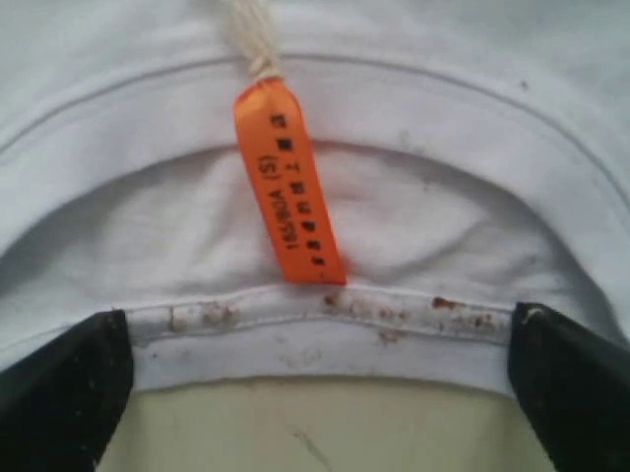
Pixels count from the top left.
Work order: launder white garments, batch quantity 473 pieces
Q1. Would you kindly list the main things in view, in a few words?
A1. White stained fabric, an orange printed tag, a pale cord, two black gripper fingers

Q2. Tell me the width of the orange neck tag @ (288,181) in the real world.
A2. ~13 millimetres

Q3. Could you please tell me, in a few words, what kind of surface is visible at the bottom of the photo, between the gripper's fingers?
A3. A plain, pale beige or yellowish surface

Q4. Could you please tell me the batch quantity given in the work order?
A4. 473 pieces

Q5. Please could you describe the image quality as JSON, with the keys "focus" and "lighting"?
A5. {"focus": "slightly soft", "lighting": "fairly even"}

